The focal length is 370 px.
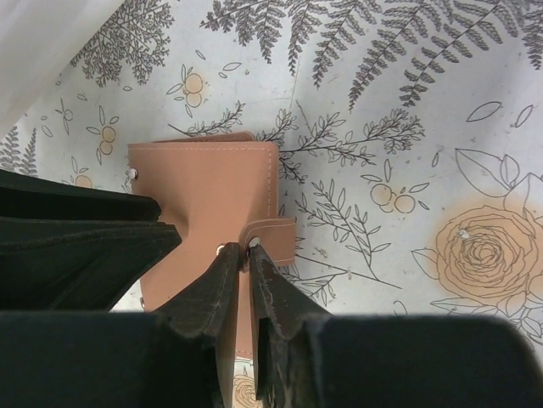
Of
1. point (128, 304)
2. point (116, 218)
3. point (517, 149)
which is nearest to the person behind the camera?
point (517, 149)

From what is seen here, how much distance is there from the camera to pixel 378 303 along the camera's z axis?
0.568 ft

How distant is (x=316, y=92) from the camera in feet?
0.544

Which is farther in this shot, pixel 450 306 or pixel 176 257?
pixel 176 257

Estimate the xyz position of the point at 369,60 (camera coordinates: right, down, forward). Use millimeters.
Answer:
(41, -60, 157)

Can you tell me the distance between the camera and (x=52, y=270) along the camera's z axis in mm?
131

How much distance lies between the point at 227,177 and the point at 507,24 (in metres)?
0.123

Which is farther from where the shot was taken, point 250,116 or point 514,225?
point 250,116

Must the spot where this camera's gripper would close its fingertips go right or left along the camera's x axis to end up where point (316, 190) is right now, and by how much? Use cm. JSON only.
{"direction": "right", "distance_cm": 3.2}

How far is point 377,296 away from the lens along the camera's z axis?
0.173 meters

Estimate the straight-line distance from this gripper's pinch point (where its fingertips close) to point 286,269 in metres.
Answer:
0.042

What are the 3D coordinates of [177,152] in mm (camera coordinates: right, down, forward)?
(-46, -25, 176)

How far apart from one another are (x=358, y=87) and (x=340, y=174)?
38mm

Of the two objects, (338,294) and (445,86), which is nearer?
(445,86)

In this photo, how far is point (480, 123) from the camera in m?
0.149

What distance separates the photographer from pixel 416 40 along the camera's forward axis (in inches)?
5.95

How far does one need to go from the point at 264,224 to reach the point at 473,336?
12.8 cm

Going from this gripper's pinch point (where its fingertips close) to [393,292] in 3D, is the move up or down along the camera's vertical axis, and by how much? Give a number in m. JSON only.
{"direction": "down", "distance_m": 0.020}

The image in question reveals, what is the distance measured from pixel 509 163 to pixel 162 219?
0.511ft

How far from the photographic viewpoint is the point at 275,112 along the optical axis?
173mm

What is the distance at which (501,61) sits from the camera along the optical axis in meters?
0.144

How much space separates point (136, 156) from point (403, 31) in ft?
0.445

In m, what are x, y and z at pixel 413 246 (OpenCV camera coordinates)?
(0.062, 0.018, 0.164)

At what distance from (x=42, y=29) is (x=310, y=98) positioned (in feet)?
0.413

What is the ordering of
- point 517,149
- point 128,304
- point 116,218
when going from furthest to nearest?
1. point 128,304
2. point 116,218
3. point 517,149

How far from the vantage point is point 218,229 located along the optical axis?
17.6 cm

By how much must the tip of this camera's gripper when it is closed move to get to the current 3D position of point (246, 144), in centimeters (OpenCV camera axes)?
(0.0, -4.6, 1.4)
